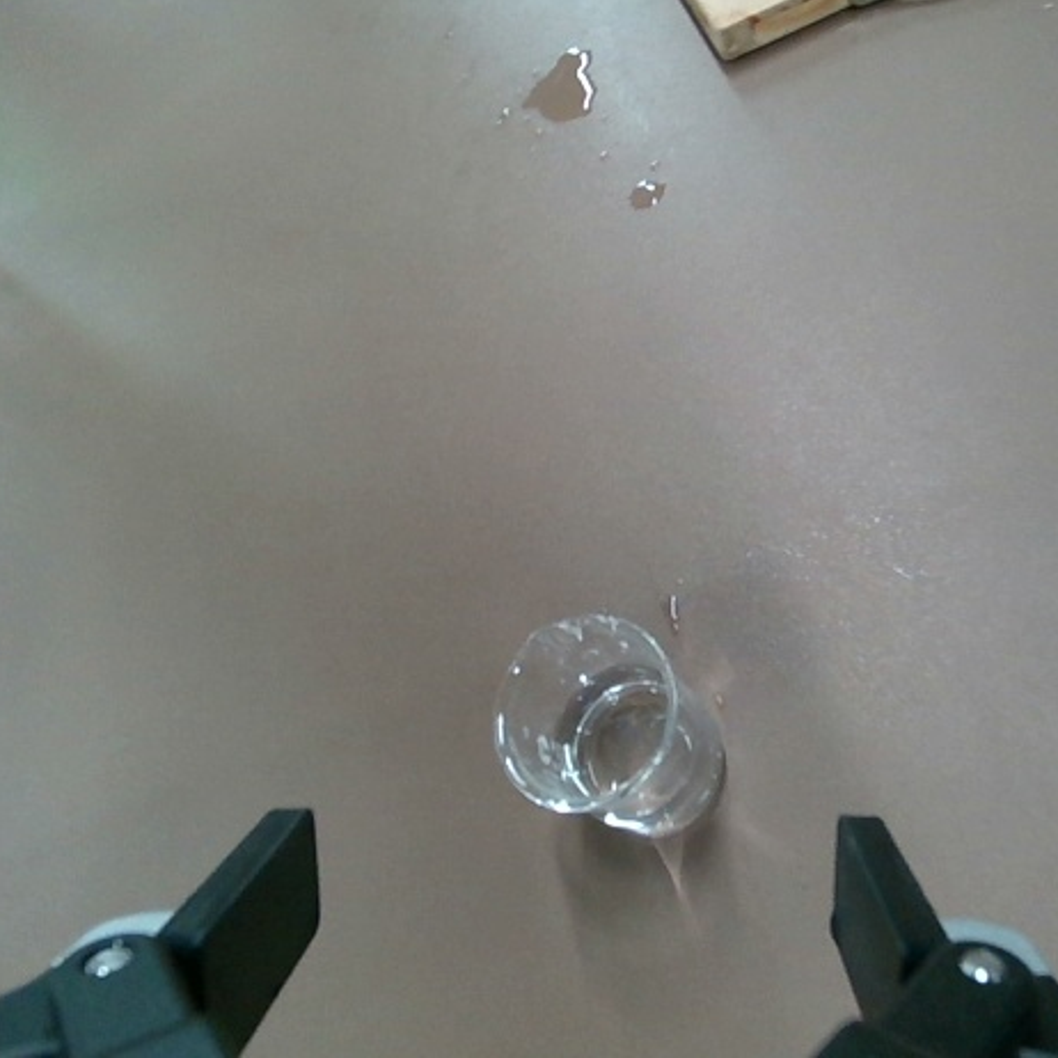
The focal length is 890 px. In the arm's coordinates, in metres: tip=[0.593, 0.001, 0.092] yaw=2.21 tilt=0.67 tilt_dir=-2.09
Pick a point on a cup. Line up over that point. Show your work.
Cup: pixel (603, 736)
Spot straight below the gripper: (707, 881)
Error right in the picture ≈ -0.031 m
Error up in the picture ≈ 0.043 m
Picture right, in the arm's axes = (cos(yaw), sin(yaw)) = (cos(2.21), sin(2.21)) = (-0.597, 0.803)
Picture up, in the arm's axes = (-sin(yaw), cos(yaw)) = (-0.803, -0.597)
Move = error right * picture right + error up * picture up = -0.031 * (-0.597, 0.803) + 0.043 * (-0.803, -0.597) = (-0.016, -0.051) m
Goal = tip + move = (0.593, 0.001) + (-0.016, -0.051) = (0.577, -0.050) m
Distance to move = sqrt((-0.016)^2 + (-0.051)^2) = 0.053 m
Lined up to begin with (within 0.02 m)? 0.053 >= 0.02, so no
